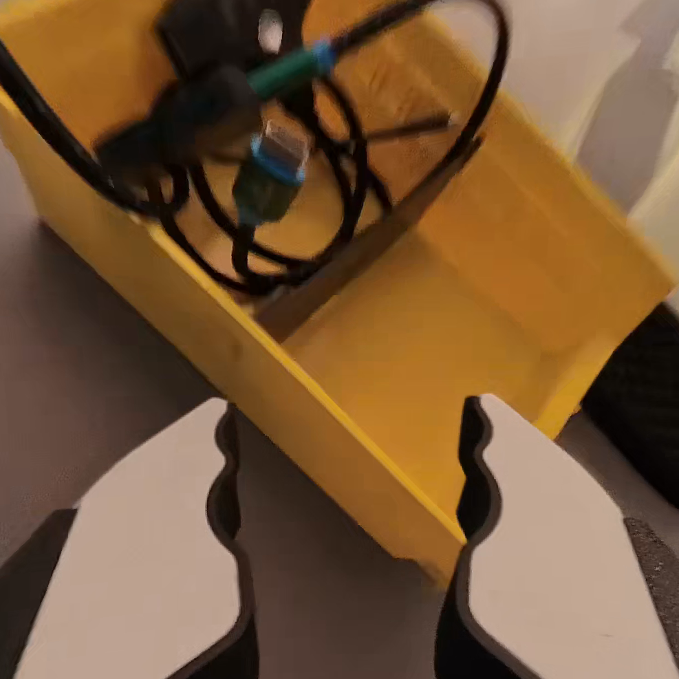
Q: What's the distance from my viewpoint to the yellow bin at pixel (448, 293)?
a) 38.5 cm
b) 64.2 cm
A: a)
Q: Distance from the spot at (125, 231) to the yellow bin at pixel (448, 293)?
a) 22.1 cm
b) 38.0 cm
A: a)
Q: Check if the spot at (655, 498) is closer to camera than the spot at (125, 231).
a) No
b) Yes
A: a)
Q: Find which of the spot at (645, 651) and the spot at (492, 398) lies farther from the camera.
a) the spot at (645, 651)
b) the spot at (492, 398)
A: b)
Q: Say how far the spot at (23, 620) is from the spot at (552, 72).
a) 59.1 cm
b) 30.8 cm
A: a)
